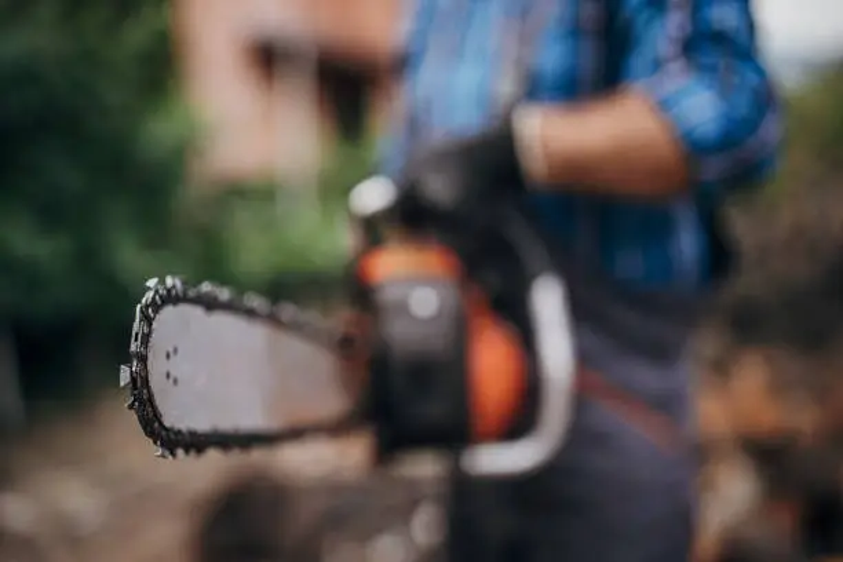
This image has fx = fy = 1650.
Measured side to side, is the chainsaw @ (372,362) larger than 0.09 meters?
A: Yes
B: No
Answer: A
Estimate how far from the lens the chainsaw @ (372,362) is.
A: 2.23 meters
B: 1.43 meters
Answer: B
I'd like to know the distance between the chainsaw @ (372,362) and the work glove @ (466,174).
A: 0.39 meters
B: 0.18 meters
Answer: B
